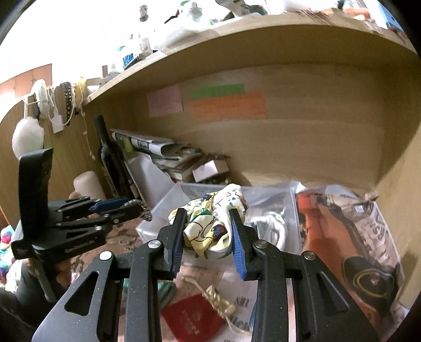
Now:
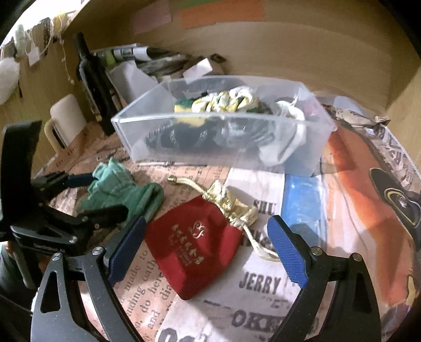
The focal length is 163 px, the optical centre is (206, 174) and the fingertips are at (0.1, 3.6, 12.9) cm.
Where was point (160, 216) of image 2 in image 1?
[173, 303]
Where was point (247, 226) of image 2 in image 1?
[228, 315]
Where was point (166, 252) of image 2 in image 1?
[177, 326]
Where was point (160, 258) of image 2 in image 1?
[173, 328]
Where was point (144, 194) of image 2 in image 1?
[164, 287]
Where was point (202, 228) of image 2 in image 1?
[200, 315]
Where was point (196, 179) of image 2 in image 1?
[199, 279]
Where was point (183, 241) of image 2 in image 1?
[187, 321]
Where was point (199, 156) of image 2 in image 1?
[202, 261]
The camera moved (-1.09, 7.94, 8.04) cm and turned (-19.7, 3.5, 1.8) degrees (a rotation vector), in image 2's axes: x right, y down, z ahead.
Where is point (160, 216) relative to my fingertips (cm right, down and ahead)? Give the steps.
Match in image 1: (173, 303)
Lens distortion: too large to triangulate
Depth by eye: about 14.6 cm
Right of the camera: about -4.3 cm
Down from the camera: about 4.0 cm
Offset = (right, down, depth) - fingertips = (-4.3, 4.0, 14.6) - (0.1, 3.6, 12.9) = (-4.4, 0.4, 1.7) cm
Between the fingers? no
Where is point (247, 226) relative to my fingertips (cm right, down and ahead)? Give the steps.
Match in image 1: (228, 315)
Lens distortion: too large to triangulate
Depth by eye: about 12.9 cm
Right of the camera: about 3.5 cm
Down from the camera: about 4.4 cm
Offset = (right, down, depth) - fingertips = (3.5, 4.4, 12.9) - (0.1, 3.6, 12.9) = (3.4, 0.8, 0.0) cm
Between the fingers? maybe
